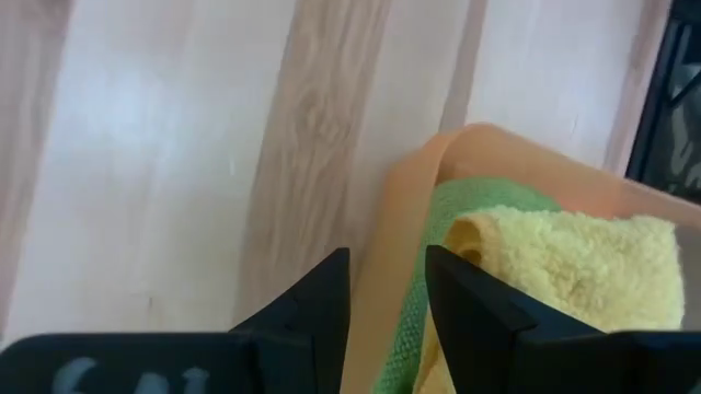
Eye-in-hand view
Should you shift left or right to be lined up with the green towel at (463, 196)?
right
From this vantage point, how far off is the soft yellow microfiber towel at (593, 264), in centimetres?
10.4 cm
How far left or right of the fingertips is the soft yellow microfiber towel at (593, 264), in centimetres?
right by 6.1 cm
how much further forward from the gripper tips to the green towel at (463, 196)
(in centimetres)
4.9 cm
